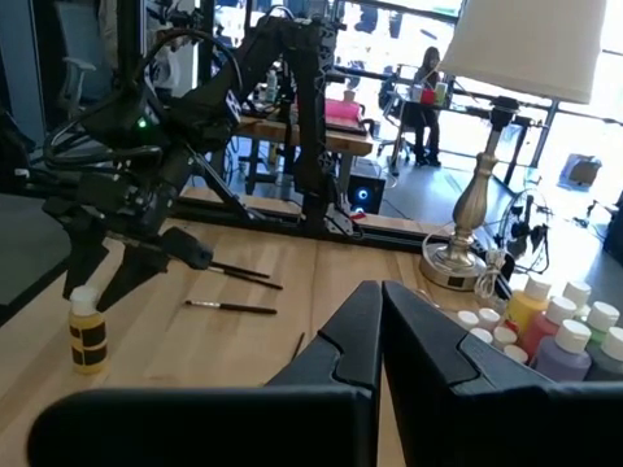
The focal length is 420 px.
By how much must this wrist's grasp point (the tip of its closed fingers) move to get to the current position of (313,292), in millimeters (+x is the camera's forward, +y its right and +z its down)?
(588, -15, 79)

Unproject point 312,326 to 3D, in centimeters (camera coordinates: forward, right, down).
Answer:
(61.6, 0.2, 13.4)

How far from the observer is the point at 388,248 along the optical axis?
0.88 meters

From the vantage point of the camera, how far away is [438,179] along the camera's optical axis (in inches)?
167.76

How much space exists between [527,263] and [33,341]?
9.637 feet

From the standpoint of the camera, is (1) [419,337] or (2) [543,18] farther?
(2) [543,18]

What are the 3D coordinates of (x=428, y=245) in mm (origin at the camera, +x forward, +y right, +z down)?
(836, 238, 25)

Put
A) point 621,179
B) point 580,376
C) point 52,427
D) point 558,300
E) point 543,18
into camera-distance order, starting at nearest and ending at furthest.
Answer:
point 52,427
point 580,376
point 558,300
point 543,18
point 621,179

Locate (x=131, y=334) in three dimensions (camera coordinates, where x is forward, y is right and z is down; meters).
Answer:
(0.553, -0.225, 0.127)

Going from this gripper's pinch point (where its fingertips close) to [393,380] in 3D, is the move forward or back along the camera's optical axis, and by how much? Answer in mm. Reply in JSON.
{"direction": "back", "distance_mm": 18}

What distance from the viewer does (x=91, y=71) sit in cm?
283.2

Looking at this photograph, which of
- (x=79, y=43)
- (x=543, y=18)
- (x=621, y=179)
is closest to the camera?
(x=543, y=18)

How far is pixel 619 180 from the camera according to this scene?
398.7 cm

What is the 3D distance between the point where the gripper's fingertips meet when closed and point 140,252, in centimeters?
40.5

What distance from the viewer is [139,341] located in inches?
21.35

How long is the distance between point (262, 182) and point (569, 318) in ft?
7.77

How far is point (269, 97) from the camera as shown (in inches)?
75.45

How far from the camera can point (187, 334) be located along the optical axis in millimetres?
566

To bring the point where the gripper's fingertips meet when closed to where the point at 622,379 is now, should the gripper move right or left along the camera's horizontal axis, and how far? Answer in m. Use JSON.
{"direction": "right", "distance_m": 0.286}

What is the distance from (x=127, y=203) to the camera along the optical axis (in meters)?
0.44

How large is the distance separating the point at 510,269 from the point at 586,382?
454 mm

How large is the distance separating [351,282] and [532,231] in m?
2.44

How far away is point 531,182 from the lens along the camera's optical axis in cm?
441.0

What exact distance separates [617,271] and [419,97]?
230.6cm

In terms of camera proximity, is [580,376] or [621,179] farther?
[621,179]

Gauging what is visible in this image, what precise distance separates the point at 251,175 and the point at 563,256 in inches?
96.46
